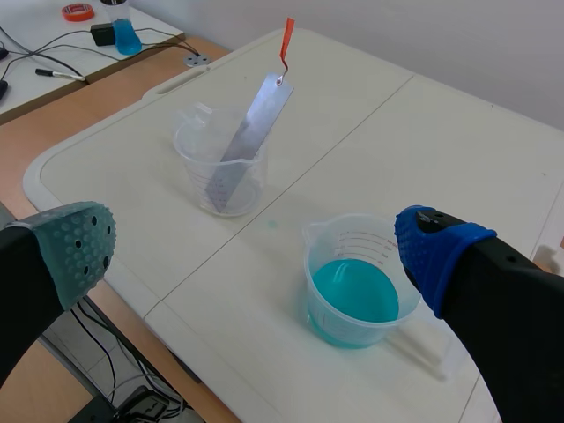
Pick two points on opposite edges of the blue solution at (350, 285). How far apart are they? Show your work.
Physical span: about 7.9 cm
Edge pixels: (318, 269), (398, 309)
Span in pixels = sqrt((398 - 318)^2 + (309 - 269)^2) = 89 px
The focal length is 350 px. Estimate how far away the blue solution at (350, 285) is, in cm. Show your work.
Distance from the camera = focal length * physical span / span in pixels = 350 * 7.9 / 89 = 31.1 cm
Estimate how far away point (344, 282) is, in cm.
31.8
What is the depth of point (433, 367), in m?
0.29
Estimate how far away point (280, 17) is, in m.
0.84
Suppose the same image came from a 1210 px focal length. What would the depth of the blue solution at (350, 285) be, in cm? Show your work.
Distance from the camera = focal length * physical span / span in pixels = 1210 * 7.9 / 89 = 107.4 cm
